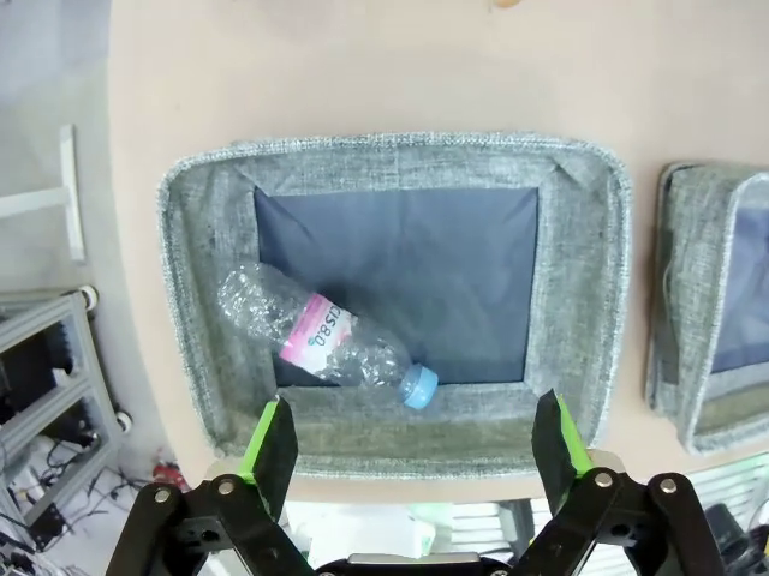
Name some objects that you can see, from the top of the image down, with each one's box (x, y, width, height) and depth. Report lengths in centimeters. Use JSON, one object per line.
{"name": "white metal stand", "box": [0, 125, 85, 139], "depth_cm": 119.2}
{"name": "gray fabric basket", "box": [159, 133, 473, 346], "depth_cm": 30.1}
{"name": "gray fabric basket", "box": [646, 163, 123, 289], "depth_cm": 23.8}
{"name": "clear plastic bottle", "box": [219, 263, 218, 146], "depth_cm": 28.4}
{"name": "gray metal frame cart", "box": [0, 292, 123, 255], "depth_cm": 121.6}

